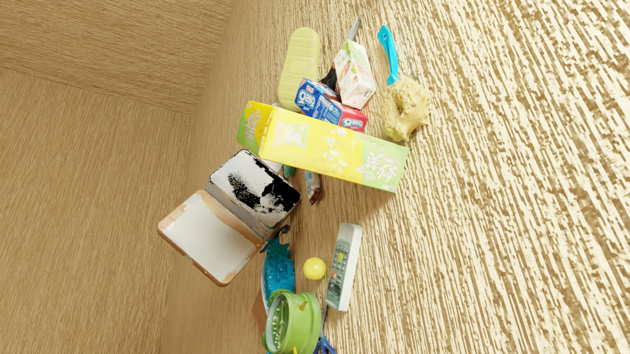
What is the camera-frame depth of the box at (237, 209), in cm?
92.0
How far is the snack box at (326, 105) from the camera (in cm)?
83.9
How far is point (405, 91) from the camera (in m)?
0.652
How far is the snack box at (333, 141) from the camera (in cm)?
65.5
